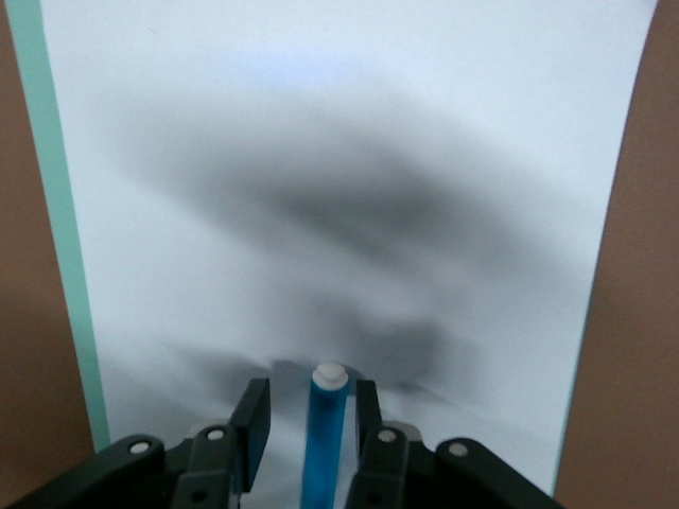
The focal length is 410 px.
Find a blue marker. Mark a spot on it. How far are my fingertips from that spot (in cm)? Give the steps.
Where the fingertips would meet: pixel (315, 405), depth ≈ 16.4 cm
Blue marker: pixel (324, 435), depth ≈ 17.6 cm
Ahead = object depth - fingertip depth = 17.6 - 16.4 = 1.2 cm
Right of the fingertips ≈ 0.3 cm
Down from the fingertips ≈ 1.7 cm
Straight-line distance = √(ahead² + right² + down²) = √(1.2² + 0.3² + 1.7²) = 2.1 cm
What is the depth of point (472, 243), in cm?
15.8
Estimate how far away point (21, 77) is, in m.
0.155
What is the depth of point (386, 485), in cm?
9.1
